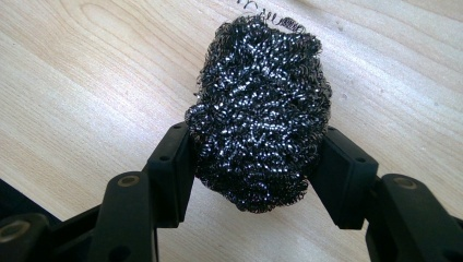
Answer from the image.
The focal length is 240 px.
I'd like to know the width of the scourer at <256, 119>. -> 1.8 inches
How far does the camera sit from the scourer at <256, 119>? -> The camera is 3.0 inches from the scourer at <256, 119>.
